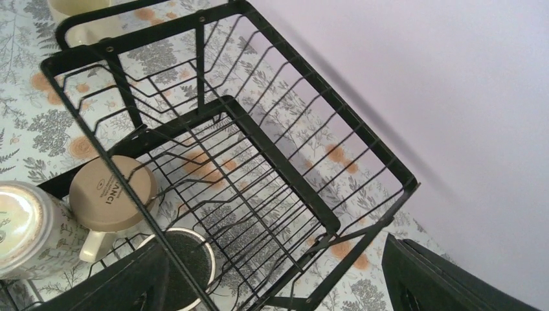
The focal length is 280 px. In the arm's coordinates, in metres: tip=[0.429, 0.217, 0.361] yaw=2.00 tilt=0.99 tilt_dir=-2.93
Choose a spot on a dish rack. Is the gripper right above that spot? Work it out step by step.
Dish rack: pixel (218, 123)
Where the gripper would land: (208, 298)
Gap right in the picture ~ -0.017 m (measured in the arm's xy plane; from this camera angle, the point appears right of the landing spot)
Gap up in the picture ~ 0.287 m
Picture right, in the arm's axes = (cos(yaw), sin(yaw)) = (cos(2.00), sin(2.00)) = (-0.416, 0.909)
Picture up, in the arm's axes = (-sin(yaw), cos(yaw)) = (-0.909, -0.416)
Move = gap right * picture right + gap up * picture up = -0.017 * (-0.416, 0.909) + 0.287 * (-0.909, -0.416) = (-0.254, -0.135) m
Target = tip + move = (0.429, 0.217) + (-0.254, -0.135) = (0.175, 0.082) m
Length of the move = sqrt((-0.254)**2 + (-0.135)**2) = 0.288 m
Lined up (within 0.02 m)? 0.288 >= 0.02, so no
